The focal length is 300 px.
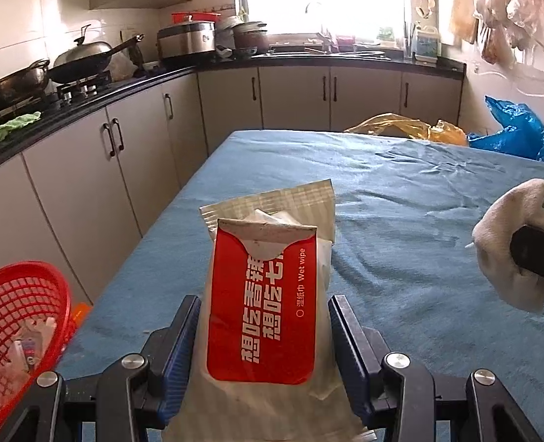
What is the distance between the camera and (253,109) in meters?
1.573

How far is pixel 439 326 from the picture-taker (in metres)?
0.182

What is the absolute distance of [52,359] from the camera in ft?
0.498

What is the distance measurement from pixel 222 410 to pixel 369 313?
0.470 ft

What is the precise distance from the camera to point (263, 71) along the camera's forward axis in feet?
4.755

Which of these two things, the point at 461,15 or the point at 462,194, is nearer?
the point at 462,194

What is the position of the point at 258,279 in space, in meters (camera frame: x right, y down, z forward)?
(-0.005, 0.022, 0.110)

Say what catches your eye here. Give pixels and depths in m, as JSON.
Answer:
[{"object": "dark counter", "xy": [72, 113], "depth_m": 0.760}, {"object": "blue-covered table", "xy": [416, 202], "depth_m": 0.323}, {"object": "wet-wipe packet", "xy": [263, 310], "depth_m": 0.105}]

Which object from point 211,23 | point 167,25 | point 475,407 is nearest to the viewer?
point 475,407

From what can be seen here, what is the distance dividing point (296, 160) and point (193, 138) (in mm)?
1309

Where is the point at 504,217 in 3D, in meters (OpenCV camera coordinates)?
(0.110, -0.002, 0.112)

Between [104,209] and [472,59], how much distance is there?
1727 millimetres

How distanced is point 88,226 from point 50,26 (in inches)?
42.86

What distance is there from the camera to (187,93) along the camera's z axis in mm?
1449

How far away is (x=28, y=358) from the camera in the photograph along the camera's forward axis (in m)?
0.213

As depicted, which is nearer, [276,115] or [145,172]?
[145,172]

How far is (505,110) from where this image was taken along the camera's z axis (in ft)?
2.352

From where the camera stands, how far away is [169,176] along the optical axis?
1.403 metres
